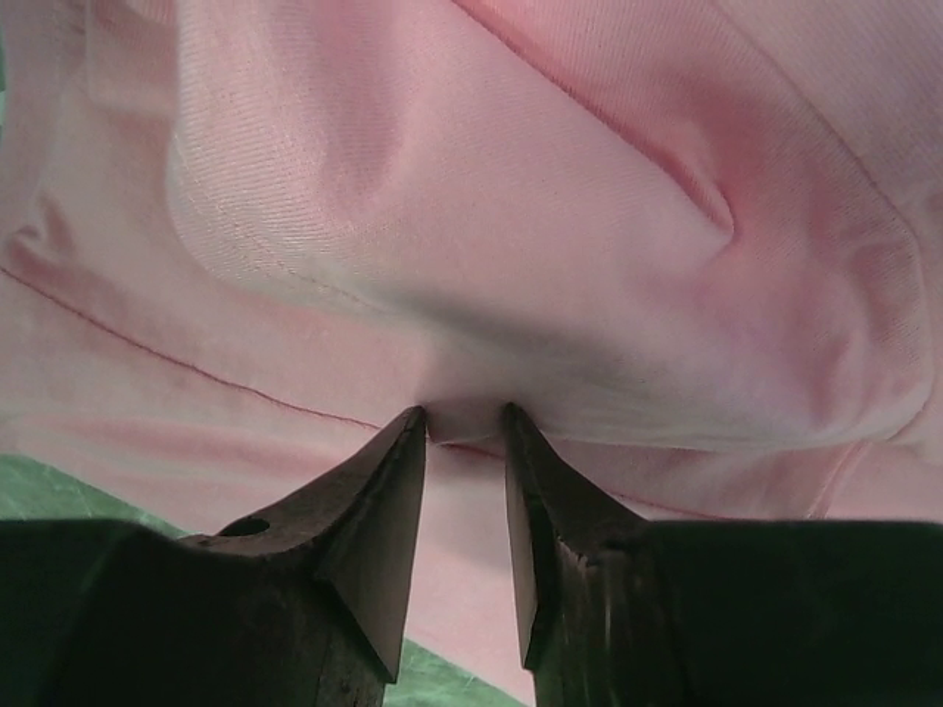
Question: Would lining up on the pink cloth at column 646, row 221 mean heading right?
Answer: yes

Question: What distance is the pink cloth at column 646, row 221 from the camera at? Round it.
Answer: About 10 centimetres from the camera.

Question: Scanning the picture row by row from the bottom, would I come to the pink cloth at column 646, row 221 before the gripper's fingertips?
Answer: No.

